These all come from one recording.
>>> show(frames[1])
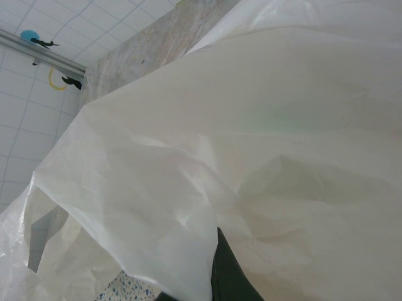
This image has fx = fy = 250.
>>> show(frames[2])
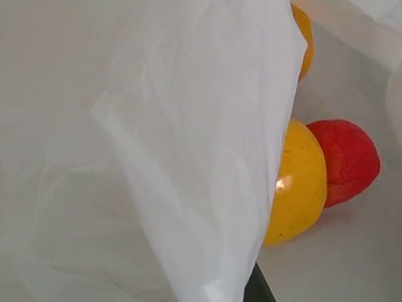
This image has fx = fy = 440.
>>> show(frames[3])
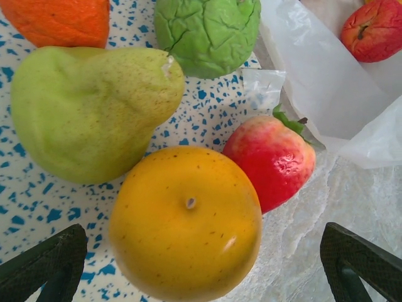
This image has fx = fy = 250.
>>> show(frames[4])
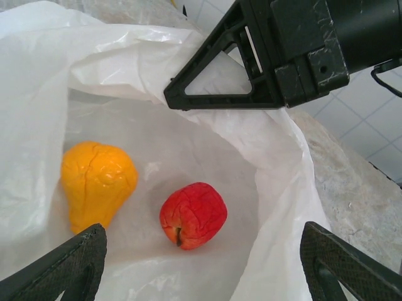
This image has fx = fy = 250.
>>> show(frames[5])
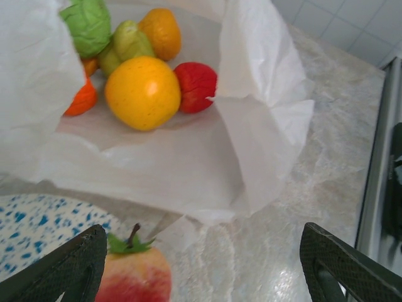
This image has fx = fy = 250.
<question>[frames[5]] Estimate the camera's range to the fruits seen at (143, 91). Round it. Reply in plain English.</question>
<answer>Its depth is about 9in.</answer>
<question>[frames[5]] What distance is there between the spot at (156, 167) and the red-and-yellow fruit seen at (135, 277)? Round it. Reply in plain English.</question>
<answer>Looks like 5in.</answer>
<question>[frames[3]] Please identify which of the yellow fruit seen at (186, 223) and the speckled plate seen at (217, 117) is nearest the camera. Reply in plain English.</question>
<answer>The yellow fruit, by the look of it.</answer>
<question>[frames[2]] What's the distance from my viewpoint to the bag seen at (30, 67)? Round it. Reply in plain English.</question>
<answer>11in from the camera.</answer>
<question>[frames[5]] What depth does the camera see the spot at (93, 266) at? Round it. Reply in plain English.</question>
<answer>Roughly 3in from the viewpoint.</answer>
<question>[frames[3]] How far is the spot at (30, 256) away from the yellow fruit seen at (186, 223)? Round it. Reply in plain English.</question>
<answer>Best guess: 2in.</answer>
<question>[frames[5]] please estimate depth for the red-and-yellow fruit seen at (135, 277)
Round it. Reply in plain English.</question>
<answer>About 6in from the camera.</answer>
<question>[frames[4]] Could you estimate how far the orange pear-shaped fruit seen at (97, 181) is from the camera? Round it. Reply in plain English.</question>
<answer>8in.</answer>
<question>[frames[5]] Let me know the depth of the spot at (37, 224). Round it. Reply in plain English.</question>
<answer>Around 8in.</answer>
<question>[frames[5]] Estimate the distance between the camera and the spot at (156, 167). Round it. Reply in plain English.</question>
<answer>About 11in.</answer>
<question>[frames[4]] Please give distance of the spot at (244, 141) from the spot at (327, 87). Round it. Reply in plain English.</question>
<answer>Somewhere around 3in.</answer>
